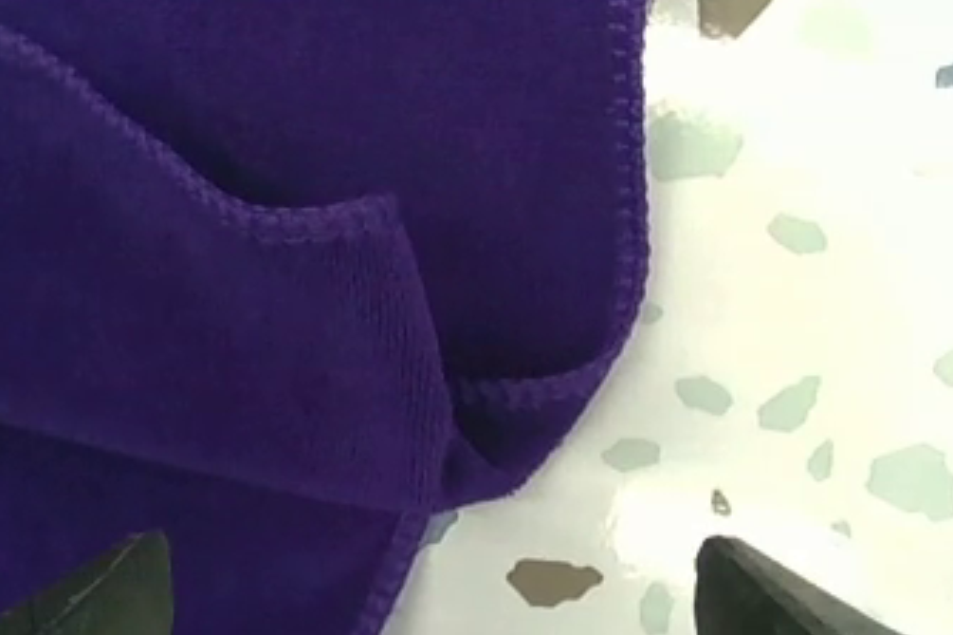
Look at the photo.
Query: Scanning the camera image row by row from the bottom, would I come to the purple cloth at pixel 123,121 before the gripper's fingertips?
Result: no
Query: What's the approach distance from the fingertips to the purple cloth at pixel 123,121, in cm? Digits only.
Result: 8.7
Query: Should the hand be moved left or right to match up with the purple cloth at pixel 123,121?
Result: left
